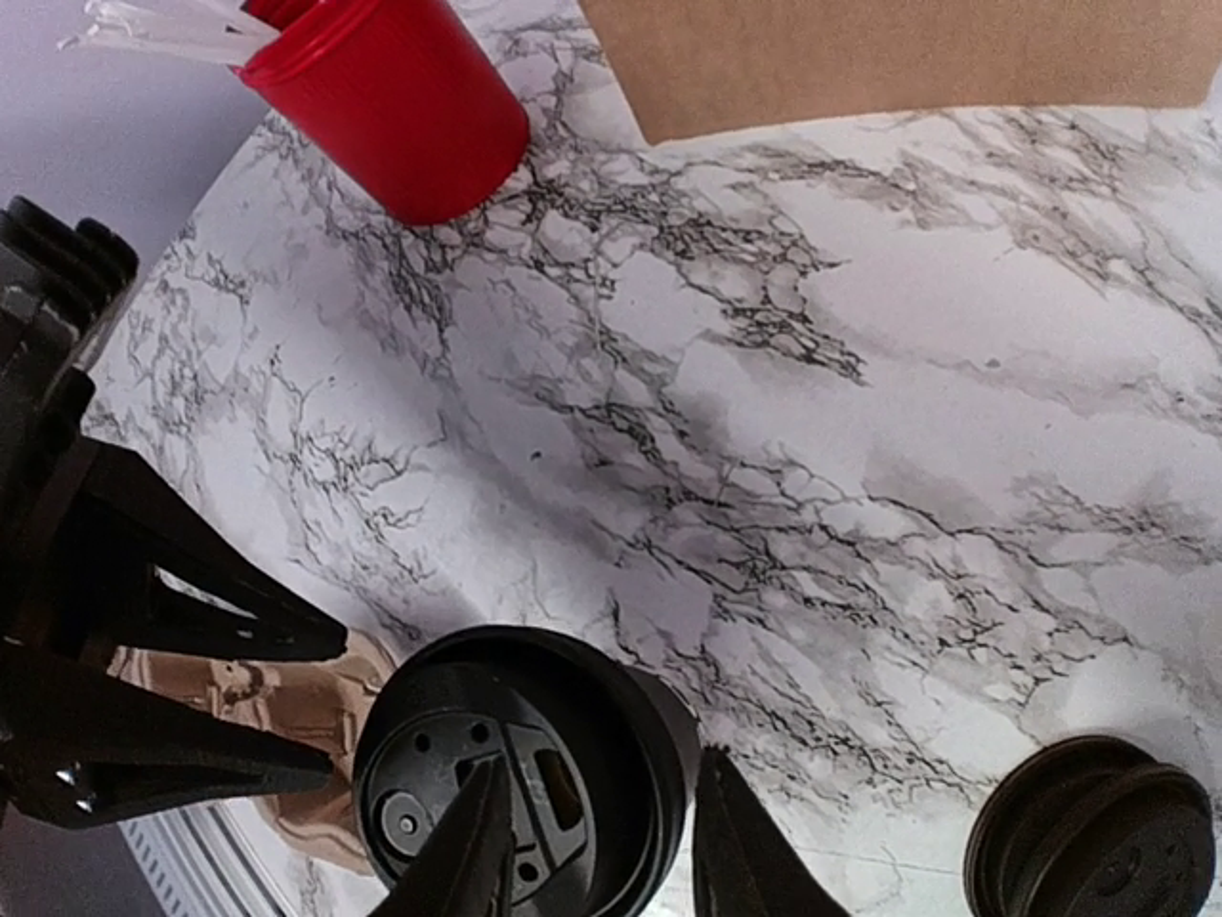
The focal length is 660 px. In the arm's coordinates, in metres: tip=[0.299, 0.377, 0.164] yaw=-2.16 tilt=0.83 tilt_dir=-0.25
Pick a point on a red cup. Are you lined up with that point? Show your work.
Red cup: at (384, 81)
Where the gripper would land if lowered straight down: (670, 750)
Gap right in the image ≈ -0.121 m
Gap up in the image ≈ 0.267 m
Image right, in the arm's axes = (cos(yaw), sin(yaw)) = (cos(-2.16), sin(-2.16)) = (-0.556, -0.831)
Image up, in the arm's axes = (-sin(yaw), cos(yaw)) = (0.831, -0.556)
Move = gap right × image right + gap up × image up = -0.121 × (-0.556, -0.831) + 0.267 × (0.831, -0.556) = (0.289, -0.048) m
New position = tip + move = (0.299, 0.377) + (0.289, -0.048) = (0.588, 0.329) m
Distance to move = √(0.289² + (-0.048)²) = 0.293 m
Lined up (within 0.02 m)? 0.293 ≥ 0.02, so no
